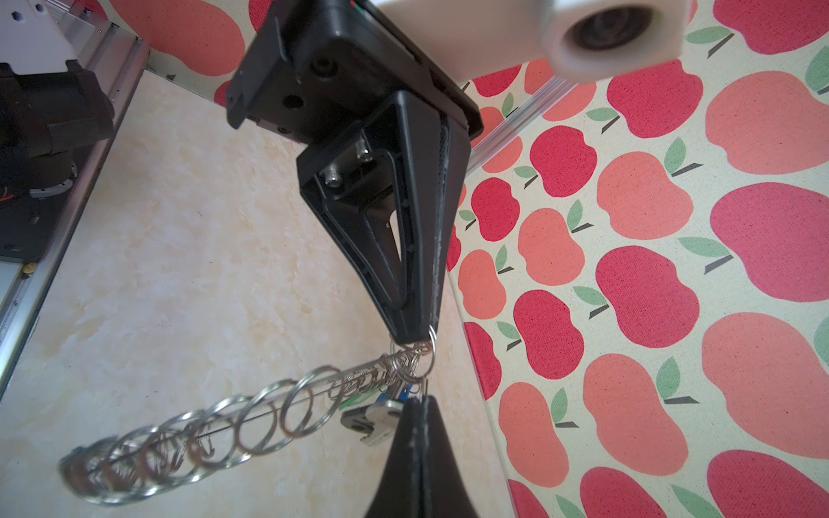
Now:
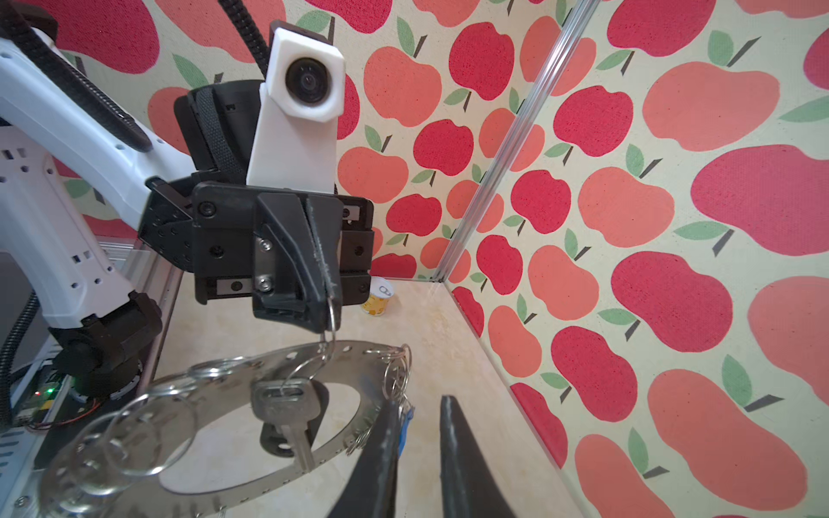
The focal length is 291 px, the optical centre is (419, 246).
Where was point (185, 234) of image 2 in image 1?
moved
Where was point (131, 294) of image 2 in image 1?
[71, 64]
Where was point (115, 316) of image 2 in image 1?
[41, 84]
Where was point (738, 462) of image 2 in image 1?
[638, 435]
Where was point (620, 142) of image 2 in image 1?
[669, 131]
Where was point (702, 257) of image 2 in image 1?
[692, 270]
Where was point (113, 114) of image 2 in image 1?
moved
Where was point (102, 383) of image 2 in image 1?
[16, 170]
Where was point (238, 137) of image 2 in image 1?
moved
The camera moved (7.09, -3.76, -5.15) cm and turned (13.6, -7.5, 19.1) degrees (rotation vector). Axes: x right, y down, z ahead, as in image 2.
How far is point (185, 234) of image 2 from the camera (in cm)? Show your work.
Match in image 1: it moved, so can't triangulate
Estimated depth ≈ 22.9 cm
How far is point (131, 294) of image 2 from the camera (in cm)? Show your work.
Match in image 1: (71, 64)
Lens distortion: small, but non-square pixels can throw off triangulation
Estimated depth ≈ 37.3 cm
